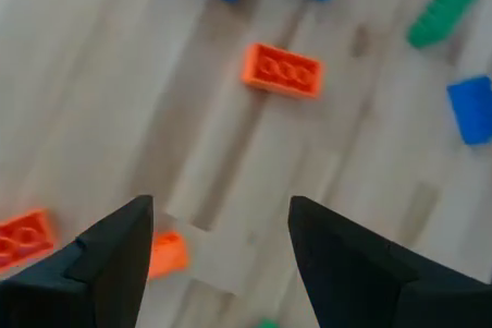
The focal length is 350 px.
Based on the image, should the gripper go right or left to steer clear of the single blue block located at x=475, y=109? Left
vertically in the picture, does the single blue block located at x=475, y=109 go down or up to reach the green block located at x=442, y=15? Up
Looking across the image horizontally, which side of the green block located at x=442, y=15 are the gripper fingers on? Left
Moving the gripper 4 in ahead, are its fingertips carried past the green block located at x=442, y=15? Nope
